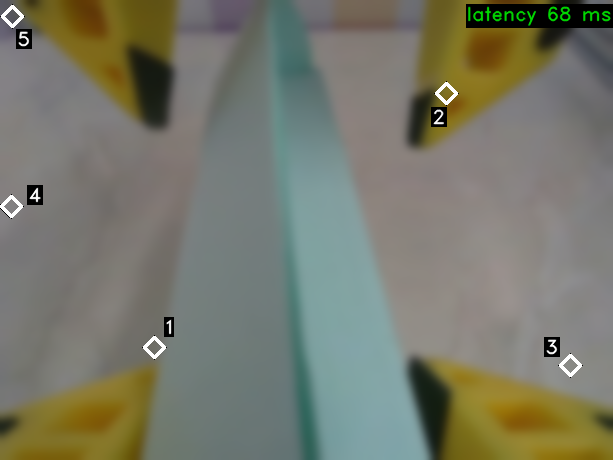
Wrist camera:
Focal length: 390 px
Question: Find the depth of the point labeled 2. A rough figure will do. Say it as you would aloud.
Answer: Ninety-six millimetres.

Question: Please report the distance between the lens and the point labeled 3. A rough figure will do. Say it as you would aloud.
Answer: One hundred sixty-four millimetres.

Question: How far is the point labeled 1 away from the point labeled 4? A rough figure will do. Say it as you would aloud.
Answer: One hundred seventy millimetres.

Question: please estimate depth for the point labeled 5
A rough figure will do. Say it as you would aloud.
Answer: Five hundred sixty-two millimetres.

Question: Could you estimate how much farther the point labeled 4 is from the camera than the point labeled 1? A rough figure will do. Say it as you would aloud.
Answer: Eighty-one millimetres.

